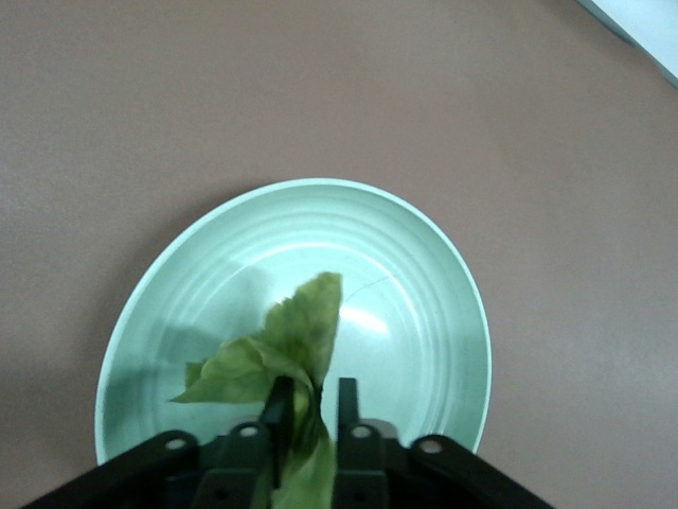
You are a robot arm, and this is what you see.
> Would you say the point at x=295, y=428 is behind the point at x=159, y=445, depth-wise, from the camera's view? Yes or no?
Yes
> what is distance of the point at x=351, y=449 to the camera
Around 110 millimeters
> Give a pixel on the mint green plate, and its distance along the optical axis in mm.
x=424, y=286, 223 millimeters
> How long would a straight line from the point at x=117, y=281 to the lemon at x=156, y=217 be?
I don't see any lemon in this image.
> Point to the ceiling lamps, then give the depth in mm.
I can't find the ceiling lamps in this picture.
